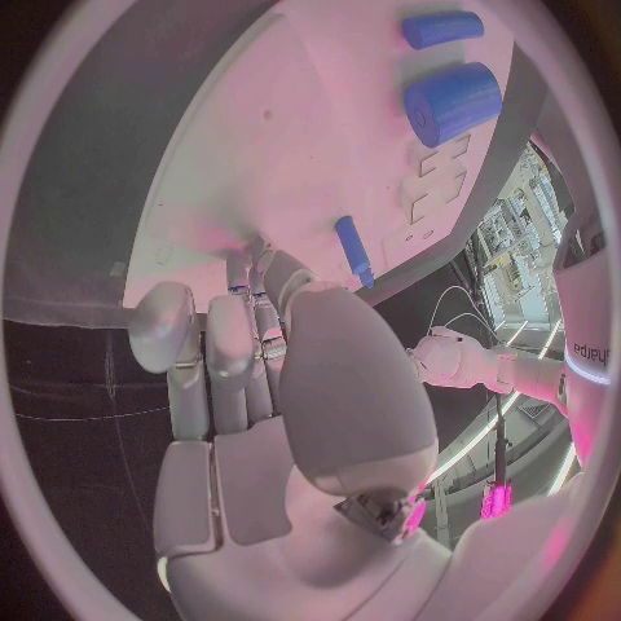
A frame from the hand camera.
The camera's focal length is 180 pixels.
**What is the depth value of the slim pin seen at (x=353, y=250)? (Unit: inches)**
5.2in from the camera.

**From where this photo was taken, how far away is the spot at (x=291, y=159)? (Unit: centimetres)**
Maybe 9.4cm.

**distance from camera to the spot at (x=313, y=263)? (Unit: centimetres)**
It's 21.5cm away.

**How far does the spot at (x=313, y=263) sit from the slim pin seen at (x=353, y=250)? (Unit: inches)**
3.4in or so.

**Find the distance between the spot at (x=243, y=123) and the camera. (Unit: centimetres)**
Estimated at 6.6cm.

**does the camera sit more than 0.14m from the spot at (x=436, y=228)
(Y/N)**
Y

